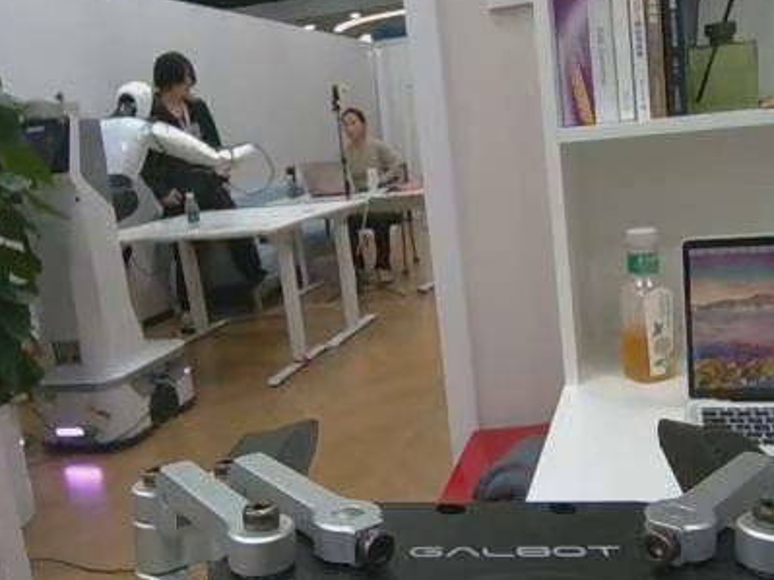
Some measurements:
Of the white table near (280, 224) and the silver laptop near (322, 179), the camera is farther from the silver laptop.
